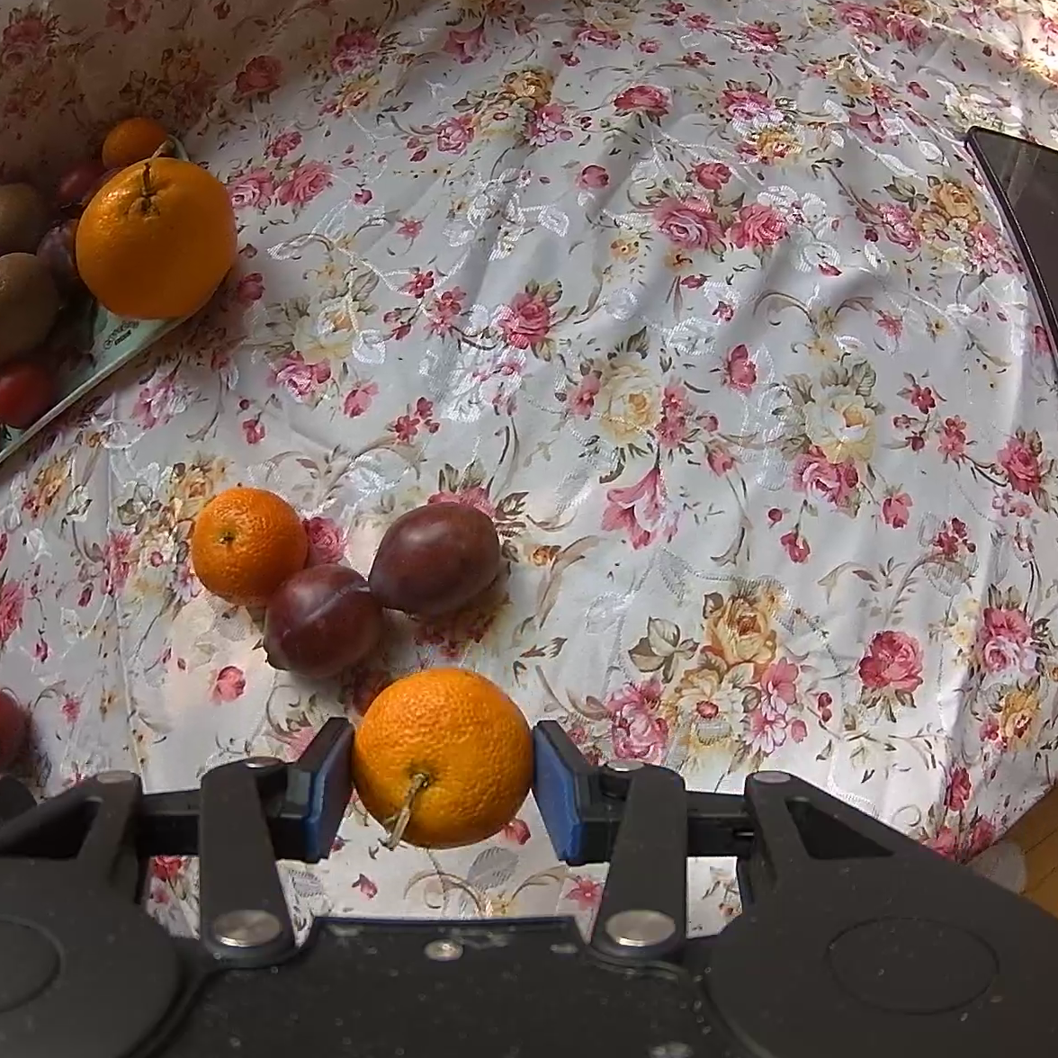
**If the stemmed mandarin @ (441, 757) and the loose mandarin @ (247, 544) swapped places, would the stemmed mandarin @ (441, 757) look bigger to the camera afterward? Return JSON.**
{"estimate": "no"}

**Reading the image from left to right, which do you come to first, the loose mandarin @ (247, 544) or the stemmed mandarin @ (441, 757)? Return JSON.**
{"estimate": "the loose mandarin"}

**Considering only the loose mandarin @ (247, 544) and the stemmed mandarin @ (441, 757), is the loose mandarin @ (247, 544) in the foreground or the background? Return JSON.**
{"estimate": "the background"}

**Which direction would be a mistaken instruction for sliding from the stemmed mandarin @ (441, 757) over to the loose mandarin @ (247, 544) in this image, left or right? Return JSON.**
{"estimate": "right"}

